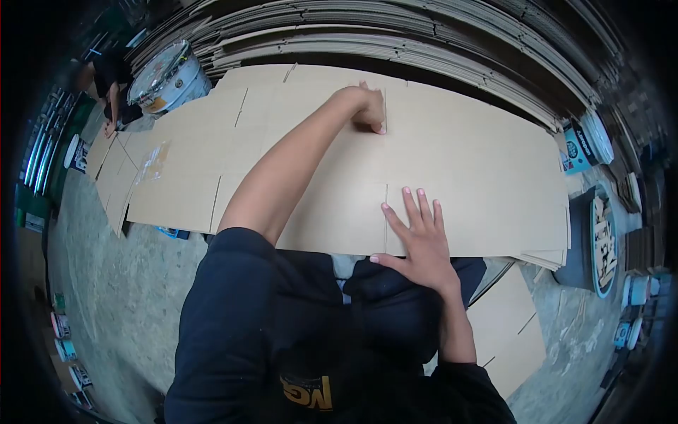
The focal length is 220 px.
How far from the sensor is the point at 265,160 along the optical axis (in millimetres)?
231

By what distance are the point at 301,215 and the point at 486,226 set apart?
1.339 feet

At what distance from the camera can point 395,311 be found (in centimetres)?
44.3

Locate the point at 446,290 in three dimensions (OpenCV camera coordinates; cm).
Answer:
(15.9, 11.5, 31.2)

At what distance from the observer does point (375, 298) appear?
463mm

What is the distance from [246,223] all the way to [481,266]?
21.26 inches

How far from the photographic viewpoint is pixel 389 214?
37.5cm

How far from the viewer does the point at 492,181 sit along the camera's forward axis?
1.337ft

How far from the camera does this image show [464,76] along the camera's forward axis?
438 mm

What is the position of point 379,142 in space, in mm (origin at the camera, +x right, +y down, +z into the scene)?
(62, -151, 413)

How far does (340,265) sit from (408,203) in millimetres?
329

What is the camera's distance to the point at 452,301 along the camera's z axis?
313 mm

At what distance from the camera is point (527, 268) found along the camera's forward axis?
0.615 m

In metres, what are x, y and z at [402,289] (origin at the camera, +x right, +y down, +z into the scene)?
(0.122, 0.159, 0.459)

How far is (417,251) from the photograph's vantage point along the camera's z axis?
33.8 centimetres
